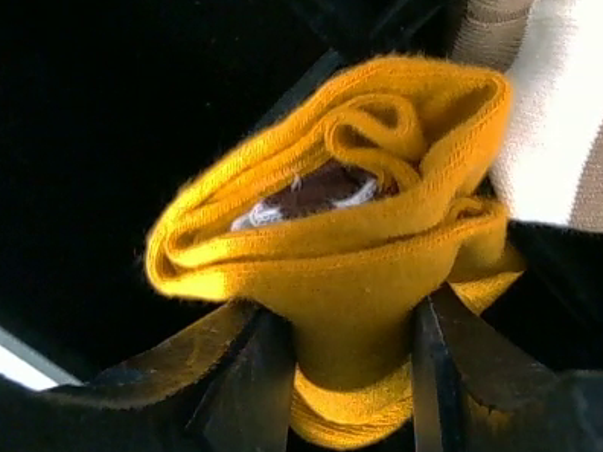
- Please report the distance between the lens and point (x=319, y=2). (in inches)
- Roughly 4in
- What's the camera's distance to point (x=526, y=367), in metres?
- Roughly 0.07m
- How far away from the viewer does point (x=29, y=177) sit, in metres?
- Roughly 0.15m
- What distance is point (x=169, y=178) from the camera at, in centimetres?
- Roughly 17cm
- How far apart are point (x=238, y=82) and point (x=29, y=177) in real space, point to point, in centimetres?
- Roughly 6cm
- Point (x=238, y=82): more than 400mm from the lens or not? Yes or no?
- No
